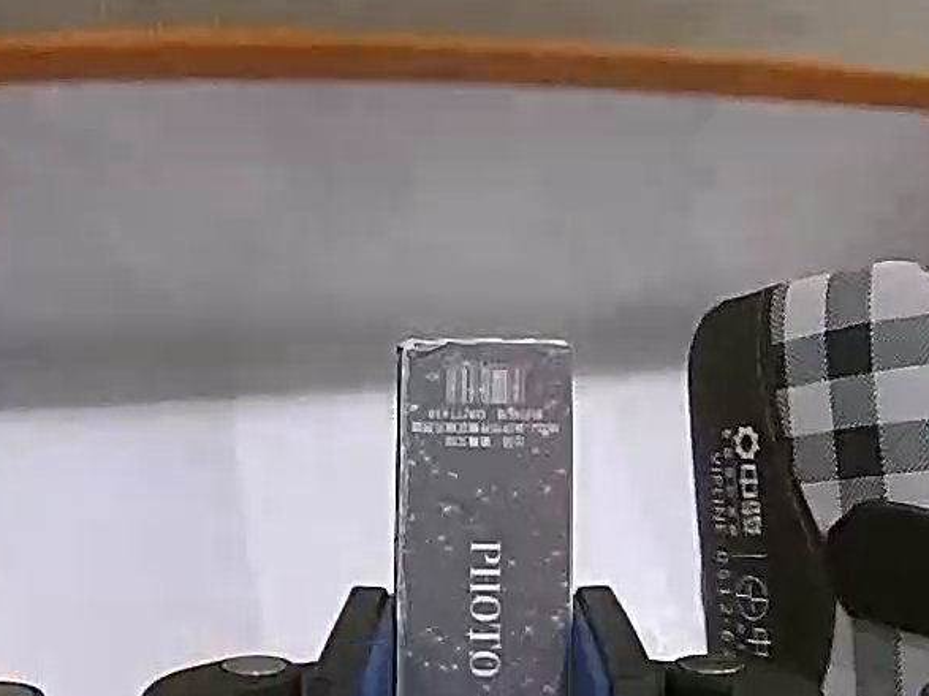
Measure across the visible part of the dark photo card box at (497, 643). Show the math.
Real span ≈ 1.8 cm
Edges: (399, 643), (566, 644)
Span in the image = √((566 − 399)² + (644 − 643)²) = 167 px
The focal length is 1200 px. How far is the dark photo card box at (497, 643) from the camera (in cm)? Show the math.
Distance from the camera = focal length × real span / span in the image = 1200 × 1.8 / 167 = 12.9 cm
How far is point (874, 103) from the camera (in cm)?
27.0
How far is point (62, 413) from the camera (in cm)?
27.7
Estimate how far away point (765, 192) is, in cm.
28.8
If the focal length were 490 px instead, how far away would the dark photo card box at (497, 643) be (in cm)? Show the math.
Distance from the camera = focal length × real span / span in the image = 490 × 1.8 / 167 = 5.3 cm
